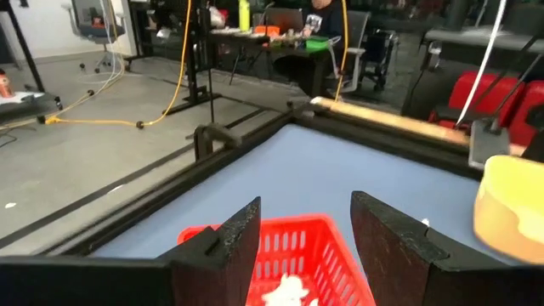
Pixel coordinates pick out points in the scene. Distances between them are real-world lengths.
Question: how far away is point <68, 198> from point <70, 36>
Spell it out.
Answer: Three hundred thirty-seven centimetres.

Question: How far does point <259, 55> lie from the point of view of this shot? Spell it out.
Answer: Three hundred forty-nine centimetres.

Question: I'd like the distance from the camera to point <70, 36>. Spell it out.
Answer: Three hundred seventy-two centimetres.

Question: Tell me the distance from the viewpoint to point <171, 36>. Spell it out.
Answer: Two hundred thirteen centimetres.

